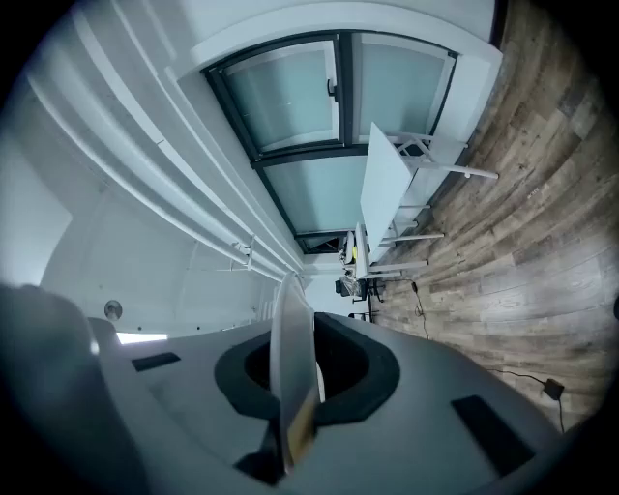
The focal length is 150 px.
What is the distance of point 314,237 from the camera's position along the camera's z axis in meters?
2.711

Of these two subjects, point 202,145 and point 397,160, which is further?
point 202,145

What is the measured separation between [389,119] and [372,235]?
0.988 m

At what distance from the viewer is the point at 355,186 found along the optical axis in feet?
5.362

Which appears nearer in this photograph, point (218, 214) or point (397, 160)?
point (397, 160)

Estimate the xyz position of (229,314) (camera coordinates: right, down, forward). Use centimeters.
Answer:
(-167.5, 144.2, 262.7)

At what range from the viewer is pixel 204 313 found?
2.027 metres

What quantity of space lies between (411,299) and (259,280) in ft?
11.931

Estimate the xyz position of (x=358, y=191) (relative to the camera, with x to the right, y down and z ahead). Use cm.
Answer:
(59.8, -66.9, 173.1)

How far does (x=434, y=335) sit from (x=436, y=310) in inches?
11.30

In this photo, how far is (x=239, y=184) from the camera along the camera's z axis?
1169 mm

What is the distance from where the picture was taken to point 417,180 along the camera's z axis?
1242mm

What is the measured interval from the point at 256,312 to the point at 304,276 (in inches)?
65.67

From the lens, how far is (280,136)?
107.4 centimetres

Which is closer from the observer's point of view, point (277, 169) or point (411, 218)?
point (277, 169)

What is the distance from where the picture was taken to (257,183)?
4.603 ft

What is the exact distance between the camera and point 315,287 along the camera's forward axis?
4278 mm

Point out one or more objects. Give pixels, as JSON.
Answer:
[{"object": "plate", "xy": [291, 330]}]
